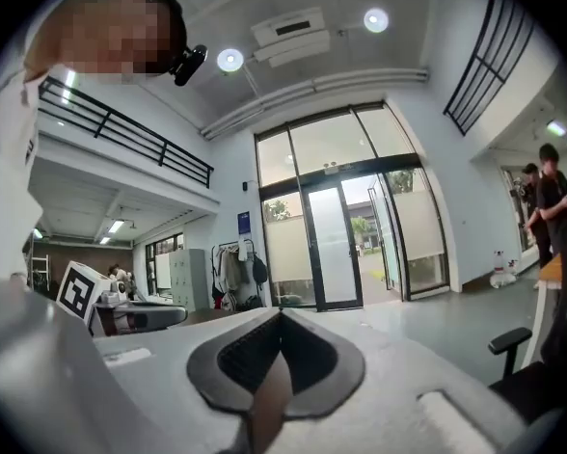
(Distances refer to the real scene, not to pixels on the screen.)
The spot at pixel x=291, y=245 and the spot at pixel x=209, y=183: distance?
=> Approx. 8.4 feet.
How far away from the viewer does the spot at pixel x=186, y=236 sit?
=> Approx. 11.3 feet.
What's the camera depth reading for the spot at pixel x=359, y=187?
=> Approx. 9.1 feet.
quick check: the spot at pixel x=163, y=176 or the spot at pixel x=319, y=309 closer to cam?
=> The spot at pixel x=163, y=176.
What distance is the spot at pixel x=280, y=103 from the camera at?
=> Approx. 9.5 feet.
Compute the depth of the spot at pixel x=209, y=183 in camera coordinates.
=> Approx. 11.2 feet.
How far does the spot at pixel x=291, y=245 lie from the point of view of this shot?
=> Approx. 9.3 feet.
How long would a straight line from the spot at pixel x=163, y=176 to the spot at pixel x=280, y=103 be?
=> Approx. 9.7 feet.
